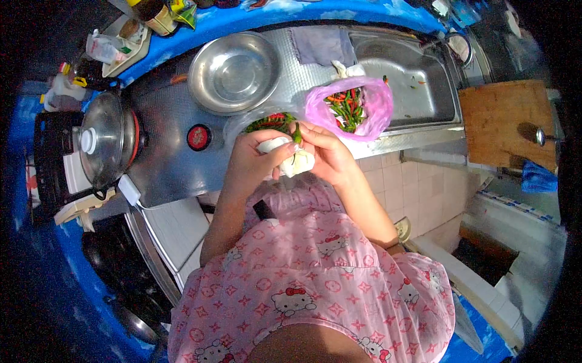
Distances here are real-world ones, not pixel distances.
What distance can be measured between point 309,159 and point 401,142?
51.8cm

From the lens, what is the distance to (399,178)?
1.442m

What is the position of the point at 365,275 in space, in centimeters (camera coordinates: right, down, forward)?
(10.5, 12.1, 21.6)

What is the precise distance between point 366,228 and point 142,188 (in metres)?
0.771

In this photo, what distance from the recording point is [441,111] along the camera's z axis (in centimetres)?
63.7

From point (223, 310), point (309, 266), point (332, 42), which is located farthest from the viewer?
point (332, 42)

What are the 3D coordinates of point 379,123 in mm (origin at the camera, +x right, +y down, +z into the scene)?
(292, -202, 513)

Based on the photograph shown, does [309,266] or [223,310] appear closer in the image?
[223,310]

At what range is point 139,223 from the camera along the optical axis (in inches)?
24.09

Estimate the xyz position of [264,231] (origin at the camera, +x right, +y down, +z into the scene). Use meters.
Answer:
(-0.039, 0.075, 0.307)

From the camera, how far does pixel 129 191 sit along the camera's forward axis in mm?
550

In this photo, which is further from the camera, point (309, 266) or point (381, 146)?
point (381, 146)

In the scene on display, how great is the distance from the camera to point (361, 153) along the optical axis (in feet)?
1.890

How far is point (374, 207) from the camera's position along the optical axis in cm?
30.8

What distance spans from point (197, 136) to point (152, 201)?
39.3 centimetres

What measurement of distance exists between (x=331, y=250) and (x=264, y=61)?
55.5 cm

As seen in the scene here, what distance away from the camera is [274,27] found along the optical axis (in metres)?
0.438

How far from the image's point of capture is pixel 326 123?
0.475 metres

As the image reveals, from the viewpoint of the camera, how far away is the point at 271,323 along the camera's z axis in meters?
0.168

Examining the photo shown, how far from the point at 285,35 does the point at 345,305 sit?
698mm

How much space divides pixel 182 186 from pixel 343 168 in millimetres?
564

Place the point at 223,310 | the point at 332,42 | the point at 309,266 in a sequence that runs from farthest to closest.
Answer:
1. the point at 332,42
2. the point at 309,266
3. the point at 223,310

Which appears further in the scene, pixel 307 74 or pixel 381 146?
pixel 381 146
